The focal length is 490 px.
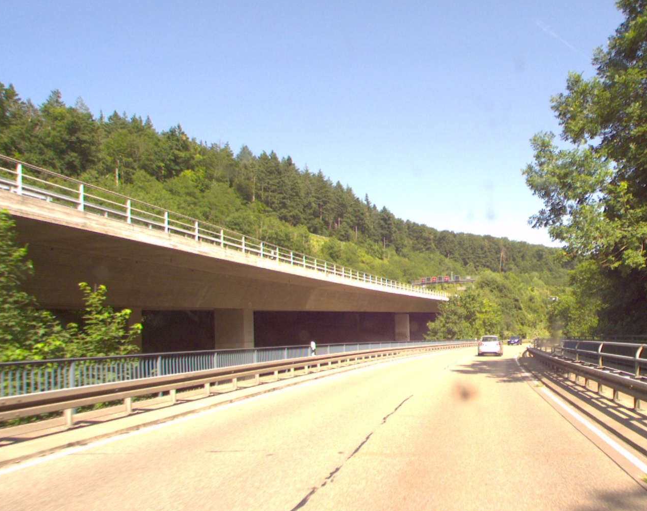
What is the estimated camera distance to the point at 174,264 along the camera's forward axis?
31848 millimetres

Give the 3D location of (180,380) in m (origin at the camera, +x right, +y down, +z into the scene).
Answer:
(-2.80, 2.58, 10.98)

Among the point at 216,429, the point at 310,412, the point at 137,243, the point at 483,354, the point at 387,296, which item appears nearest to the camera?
the point at 216,429

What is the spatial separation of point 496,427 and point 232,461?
164 inches

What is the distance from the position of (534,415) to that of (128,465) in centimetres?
642

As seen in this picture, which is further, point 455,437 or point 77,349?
point 77,349

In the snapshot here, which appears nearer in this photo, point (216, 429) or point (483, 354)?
point (216, 429)

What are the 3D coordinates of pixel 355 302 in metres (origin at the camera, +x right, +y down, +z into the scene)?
(4.55, 6.05, 65.85)

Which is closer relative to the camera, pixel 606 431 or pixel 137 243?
pixel 606 431

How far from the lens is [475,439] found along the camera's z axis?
649 cm

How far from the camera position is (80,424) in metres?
8.73

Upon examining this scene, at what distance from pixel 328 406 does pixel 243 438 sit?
3.24 m

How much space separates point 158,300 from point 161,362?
2057 centimetres

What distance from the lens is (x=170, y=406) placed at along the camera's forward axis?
10.8 meters

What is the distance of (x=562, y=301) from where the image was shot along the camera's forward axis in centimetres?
4222

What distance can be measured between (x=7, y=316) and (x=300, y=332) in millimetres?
72248

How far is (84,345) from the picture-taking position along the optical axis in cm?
1237

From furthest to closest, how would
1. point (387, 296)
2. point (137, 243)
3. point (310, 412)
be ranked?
point (387, 296) > point (137, 243) > point (310, 412)

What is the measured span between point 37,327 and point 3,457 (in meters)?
4.78

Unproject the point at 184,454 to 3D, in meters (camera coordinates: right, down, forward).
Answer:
(-1.68, 2.49, 6.60)

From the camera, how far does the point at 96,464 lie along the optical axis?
6426mm

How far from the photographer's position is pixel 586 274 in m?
29.0

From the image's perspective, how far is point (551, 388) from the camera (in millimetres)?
11837
